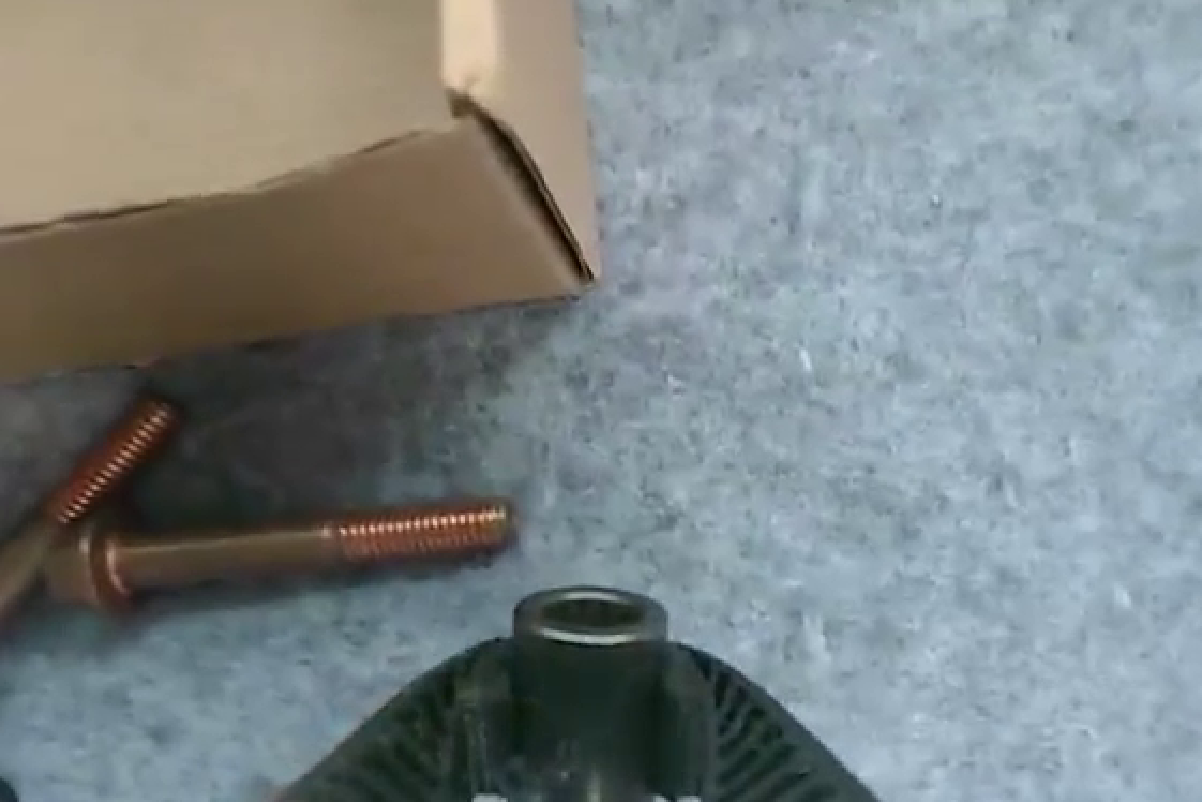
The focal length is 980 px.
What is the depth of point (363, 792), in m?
0.09
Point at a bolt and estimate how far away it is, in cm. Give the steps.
Location: (97, 567)
Edge pixels: (45, 567), (507, 545)
Size in the image = sqrt((507 - 45)**2 + (567 - 545)**2) = 463 px
Physical size ~ 7.4 cm
Depth = focal length * physical size / size in the image = 980 * 7.4 / 463 = 15.7 cm
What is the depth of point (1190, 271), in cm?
15.2
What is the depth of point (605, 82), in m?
0.17
